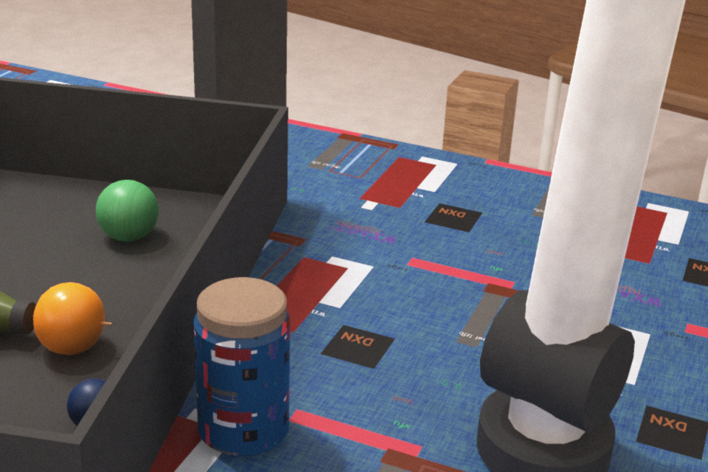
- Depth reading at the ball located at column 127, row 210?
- 1119 mm
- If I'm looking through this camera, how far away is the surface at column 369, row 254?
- 1161 mm
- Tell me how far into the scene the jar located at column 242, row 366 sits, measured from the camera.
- 814 mm
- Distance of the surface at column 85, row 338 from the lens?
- 945 mm
